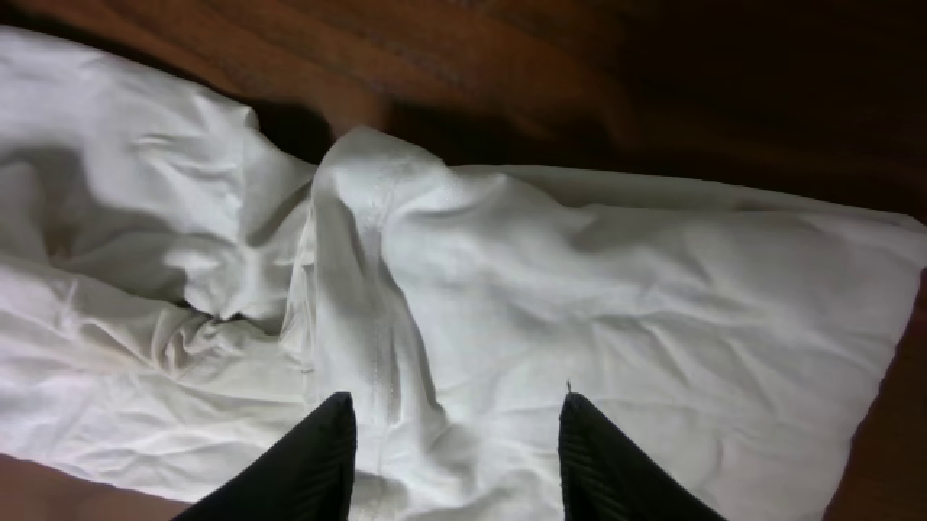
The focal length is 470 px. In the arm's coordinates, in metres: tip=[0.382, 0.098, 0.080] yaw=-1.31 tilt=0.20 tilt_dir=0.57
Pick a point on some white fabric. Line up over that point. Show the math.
White fabric: pixel (494, 281)
Where the gripper would land: (474, 291)
Error right in the image ≈ 0.007 m
Error up in the image ≈ 0.011 m
Image right, in the arm's axes = (cos(yaw), sin(yaw)) = (cos(-1.31), sin(-1.31)) = (0.258, -0.966)
Image up, in the arm's axes = (-sin(yaw), cos(yaw)) = (0.966, 0.258)
Move = error right × image right + error up × image up = 0.007 × (0.258, -0.966) + 0.011 × (0.966, 0.258) = (0.012, -0.004) m
Target = tip + move = (0.382, 0.098) + (0.012, -0.004) = (0.394, 0.094) m
Length of the move = √(0.012² + (-0.004)²) = 0.013 m
Lined up already (within 0.02 m)? 0.013 < 0.02, so yes
